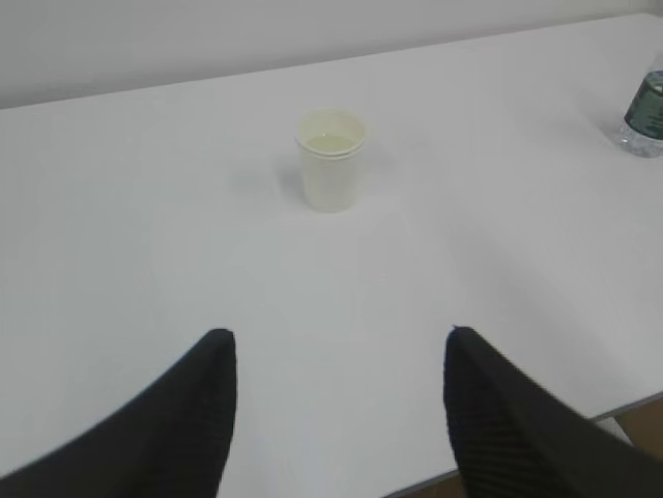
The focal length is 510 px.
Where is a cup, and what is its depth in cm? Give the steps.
Position in the image: (329, 134)
Endpoints: (330, 108), (330, 212)
Span in pixels = 212 - 108 = 104 px
True span ≈ 10.4 cm
Distance = focal length · true span / span in pixels = 510 · 10.4 / 104 = 51.0 cm
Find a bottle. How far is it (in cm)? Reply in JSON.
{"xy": [640, 137], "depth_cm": 58.0}
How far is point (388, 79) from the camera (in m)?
0.710
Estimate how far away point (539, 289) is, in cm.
46.2
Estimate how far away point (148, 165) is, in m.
0.578
